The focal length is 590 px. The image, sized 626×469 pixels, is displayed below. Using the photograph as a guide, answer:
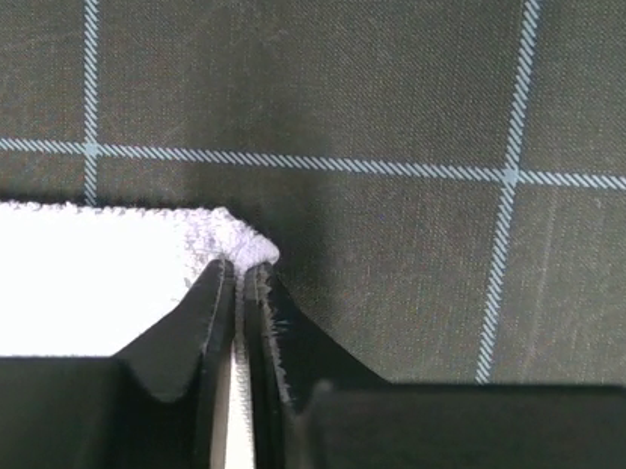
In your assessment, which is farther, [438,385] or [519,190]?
[519,190]

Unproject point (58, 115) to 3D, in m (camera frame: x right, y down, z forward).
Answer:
(-0.066, -0.031, 0.145)

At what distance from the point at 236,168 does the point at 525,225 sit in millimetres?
72

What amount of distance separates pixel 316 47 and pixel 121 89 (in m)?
0.05

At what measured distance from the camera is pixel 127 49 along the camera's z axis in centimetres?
14.1

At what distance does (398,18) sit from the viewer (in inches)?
5.44

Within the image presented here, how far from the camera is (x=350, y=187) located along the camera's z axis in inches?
5.80

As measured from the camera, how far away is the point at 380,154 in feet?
0.48

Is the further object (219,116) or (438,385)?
(219,116)

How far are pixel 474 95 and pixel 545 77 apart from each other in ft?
0.05

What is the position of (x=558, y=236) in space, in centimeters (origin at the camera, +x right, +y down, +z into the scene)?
(5.9, 0.0, 14.9)

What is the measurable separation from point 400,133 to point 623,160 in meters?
0.05

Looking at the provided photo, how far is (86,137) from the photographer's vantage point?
0.480ft

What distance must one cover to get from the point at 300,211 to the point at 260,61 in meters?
0.04

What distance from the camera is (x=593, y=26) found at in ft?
0.45

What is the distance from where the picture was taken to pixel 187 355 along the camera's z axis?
86 millimetres

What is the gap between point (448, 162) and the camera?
0.477 ft

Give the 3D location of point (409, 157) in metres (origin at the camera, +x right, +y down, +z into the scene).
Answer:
(0.023, -0.019, 0.145)

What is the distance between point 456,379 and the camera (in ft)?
0.52

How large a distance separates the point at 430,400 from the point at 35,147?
0.14 meters

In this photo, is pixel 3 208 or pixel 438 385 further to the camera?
pixel 3 208
